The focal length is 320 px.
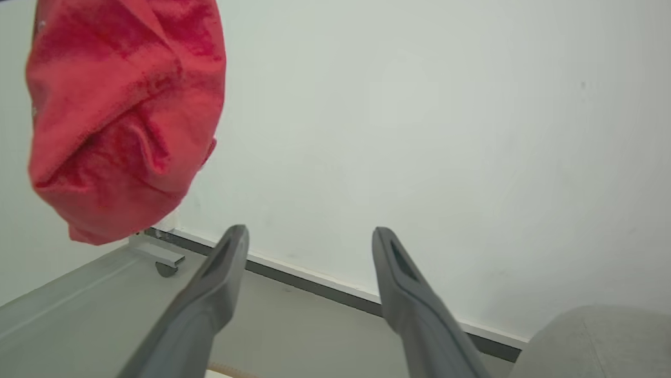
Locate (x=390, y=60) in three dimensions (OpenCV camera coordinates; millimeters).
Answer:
(105, -250, 640)

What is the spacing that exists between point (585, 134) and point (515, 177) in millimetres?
125

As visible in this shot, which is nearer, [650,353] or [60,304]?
[650,353]

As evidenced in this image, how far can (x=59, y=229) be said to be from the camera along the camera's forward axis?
0.70 metres

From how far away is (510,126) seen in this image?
0.59 meters

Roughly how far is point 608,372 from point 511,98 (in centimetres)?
44.1

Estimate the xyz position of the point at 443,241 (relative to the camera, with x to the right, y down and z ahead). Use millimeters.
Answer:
(236, 115, 695)

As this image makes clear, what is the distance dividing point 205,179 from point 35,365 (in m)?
0.59

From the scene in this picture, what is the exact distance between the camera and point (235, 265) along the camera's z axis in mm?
90

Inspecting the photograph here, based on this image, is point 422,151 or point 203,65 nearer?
point 203,65

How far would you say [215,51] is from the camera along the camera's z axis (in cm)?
16.9

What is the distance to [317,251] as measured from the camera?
832mm

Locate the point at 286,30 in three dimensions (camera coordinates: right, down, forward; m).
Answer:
(-0.109, -0.345, 0.700)

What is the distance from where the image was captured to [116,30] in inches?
4.86

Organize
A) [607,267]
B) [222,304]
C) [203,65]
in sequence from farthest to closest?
[607,267] > [203,65] > [222,304]

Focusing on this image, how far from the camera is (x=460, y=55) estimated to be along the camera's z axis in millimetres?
591

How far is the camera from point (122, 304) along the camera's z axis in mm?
772

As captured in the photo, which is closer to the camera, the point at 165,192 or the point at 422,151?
the point at 165,192

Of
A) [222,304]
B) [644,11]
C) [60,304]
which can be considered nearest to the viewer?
[222,304]

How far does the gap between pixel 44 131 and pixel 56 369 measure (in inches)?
30.62

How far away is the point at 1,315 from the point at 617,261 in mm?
1305

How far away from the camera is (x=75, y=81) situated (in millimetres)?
118

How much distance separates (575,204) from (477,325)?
1.092ft
